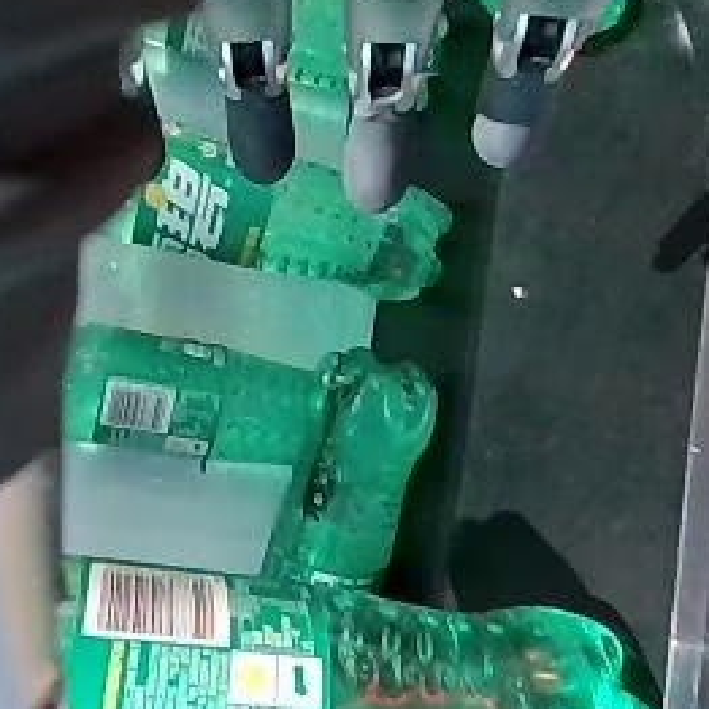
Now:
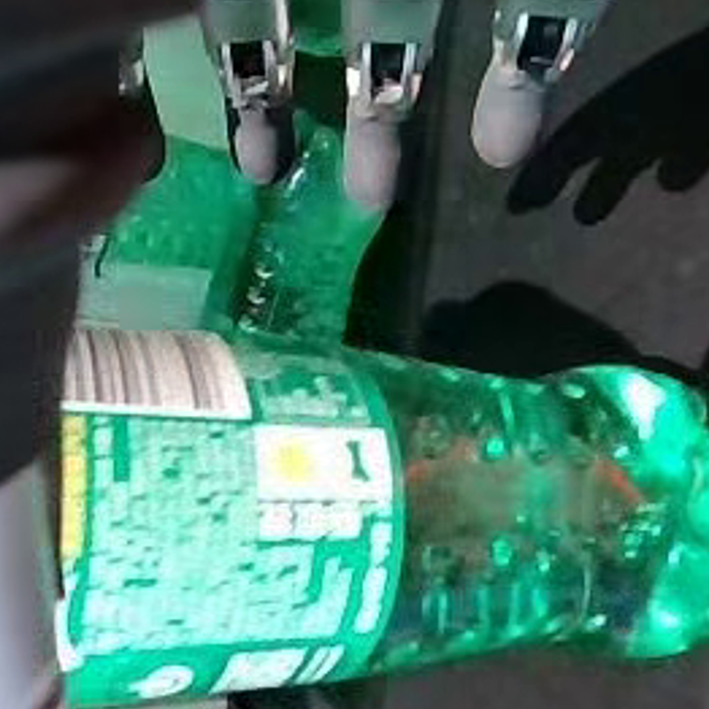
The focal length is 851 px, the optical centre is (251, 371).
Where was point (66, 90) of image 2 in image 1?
on the gripper
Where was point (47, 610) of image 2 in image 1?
on the gripper
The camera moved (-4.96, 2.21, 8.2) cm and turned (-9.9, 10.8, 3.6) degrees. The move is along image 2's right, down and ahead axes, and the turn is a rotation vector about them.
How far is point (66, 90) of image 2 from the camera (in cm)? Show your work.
Match in image 1: it moves with the camera, so can't triangulate
Depth ≈ 5.5 cm
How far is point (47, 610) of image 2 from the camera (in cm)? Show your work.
Match in image 1: it moves with the camera, so can't triangulate
Depth ≈ 8.1 cm
